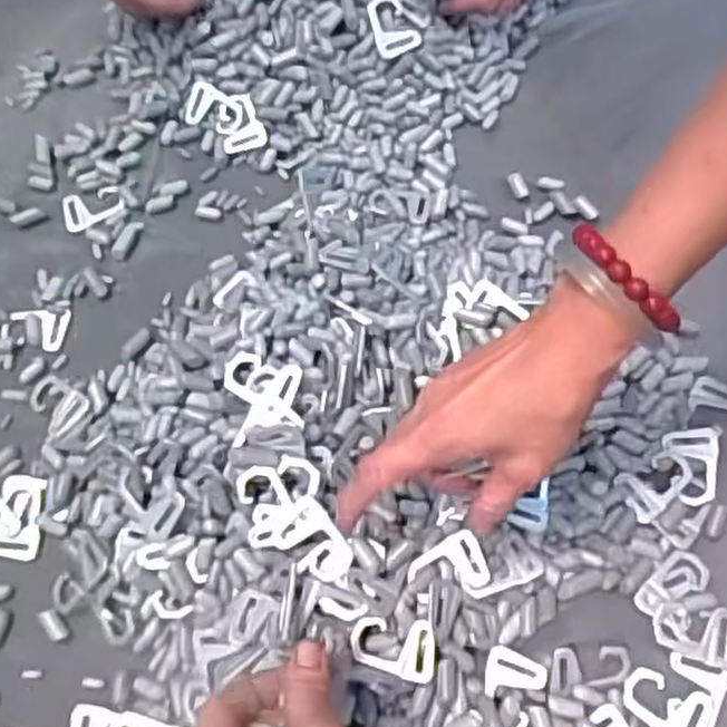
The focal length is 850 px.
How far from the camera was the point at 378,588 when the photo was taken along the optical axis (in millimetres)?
433

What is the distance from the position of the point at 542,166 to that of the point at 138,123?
279mm

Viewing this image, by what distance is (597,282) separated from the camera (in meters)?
0.35

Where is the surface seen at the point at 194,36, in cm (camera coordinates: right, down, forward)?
(-12.0, -23.2, 60.4)

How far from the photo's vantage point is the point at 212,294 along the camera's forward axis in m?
0.53

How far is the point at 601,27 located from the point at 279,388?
338mm

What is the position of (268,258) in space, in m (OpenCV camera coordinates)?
(-0.061, -0.067, 0.544)

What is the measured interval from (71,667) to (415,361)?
0.25 m

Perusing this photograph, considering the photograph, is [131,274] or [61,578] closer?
[61,578]

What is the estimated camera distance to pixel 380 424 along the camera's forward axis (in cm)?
48.0

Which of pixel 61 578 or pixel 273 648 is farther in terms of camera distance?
pixel 61 578

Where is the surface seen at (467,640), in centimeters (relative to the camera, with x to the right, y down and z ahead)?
(5.3, 14.2, 43.4)

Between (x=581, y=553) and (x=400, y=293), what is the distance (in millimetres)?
182

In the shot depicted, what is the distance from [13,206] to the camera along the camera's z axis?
1.894ft

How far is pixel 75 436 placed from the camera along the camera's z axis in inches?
19.57

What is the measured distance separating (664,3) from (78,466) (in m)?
0.49

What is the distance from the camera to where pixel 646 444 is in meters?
0.48

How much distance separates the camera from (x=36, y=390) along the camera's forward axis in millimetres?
520

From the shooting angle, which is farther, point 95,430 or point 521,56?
point 521,56

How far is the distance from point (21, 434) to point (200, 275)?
0.481ft

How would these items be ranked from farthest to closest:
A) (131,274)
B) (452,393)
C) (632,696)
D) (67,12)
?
(67,12), (131,274), (632,696), (452,393)

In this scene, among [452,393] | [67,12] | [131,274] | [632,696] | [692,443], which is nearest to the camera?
[452,393]

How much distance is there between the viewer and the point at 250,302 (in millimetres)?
507
